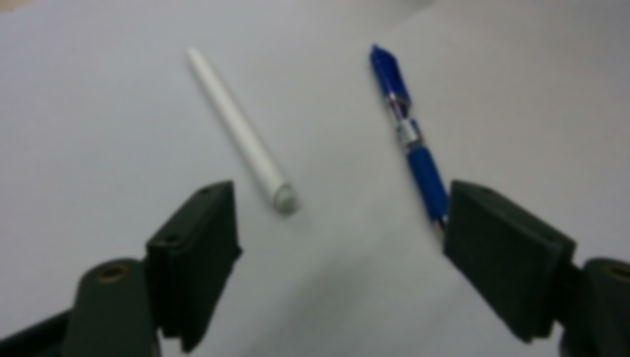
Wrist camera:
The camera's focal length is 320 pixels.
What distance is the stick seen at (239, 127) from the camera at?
190 mm
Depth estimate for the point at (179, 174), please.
179 mm
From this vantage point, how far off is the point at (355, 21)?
253 mm
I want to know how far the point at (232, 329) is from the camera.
133 mm
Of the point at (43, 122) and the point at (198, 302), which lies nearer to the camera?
the point at (198, 302)
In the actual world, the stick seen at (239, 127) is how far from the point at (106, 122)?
92 mm
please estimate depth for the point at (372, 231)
153 mm
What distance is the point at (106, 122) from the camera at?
206 mm
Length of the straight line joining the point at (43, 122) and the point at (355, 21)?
232 mm
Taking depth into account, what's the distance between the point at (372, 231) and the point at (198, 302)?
98 mm
